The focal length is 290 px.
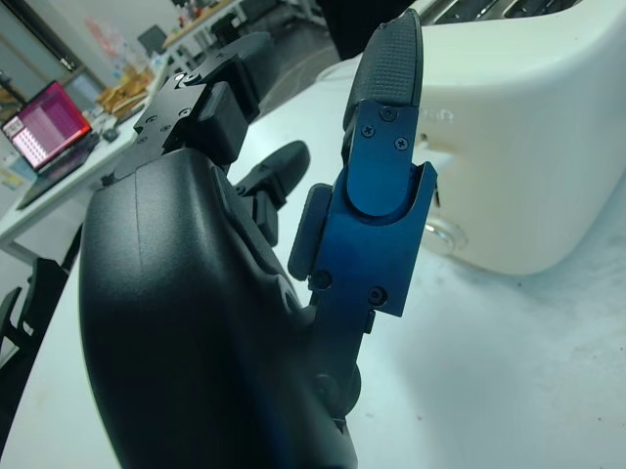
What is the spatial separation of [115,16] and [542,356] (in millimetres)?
2597

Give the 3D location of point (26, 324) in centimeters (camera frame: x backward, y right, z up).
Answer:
(-61.9, -60.7, -21.5)

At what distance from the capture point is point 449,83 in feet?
0.327

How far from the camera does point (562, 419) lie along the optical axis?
123 millimetres

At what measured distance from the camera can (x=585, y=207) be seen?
5.21 inches

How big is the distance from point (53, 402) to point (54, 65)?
2.454 meters

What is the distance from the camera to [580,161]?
0.110 metres

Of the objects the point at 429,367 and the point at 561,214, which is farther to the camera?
the point at 429,367

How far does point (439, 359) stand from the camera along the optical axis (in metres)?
0.158

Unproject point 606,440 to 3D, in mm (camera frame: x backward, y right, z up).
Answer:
(-113, 125, -89)

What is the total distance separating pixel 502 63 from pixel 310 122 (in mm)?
272

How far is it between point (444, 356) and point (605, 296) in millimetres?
84

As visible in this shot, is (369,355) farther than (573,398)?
Yes

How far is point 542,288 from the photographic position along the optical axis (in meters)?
0.156

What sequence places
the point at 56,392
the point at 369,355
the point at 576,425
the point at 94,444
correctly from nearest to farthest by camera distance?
the point at 576,425
the point at 369,355
the point at 94,444
the point at 56,392

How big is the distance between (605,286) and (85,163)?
2.864 feet

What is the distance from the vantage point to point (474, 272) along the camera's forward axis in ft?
0.577

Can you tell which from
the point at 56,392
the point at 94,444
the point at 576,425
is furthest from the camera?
the point at 56,392

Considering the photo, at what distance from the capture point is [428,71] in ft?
0.346

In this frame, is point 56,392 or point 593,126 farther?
point 56,392

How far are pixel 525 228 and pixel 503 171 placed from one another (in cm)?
3.6

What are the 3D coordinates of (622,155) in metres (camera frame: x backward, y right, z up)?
(-0.134, 0.151, 0.033)

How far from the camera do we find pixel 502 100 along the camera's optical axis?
0.303ft
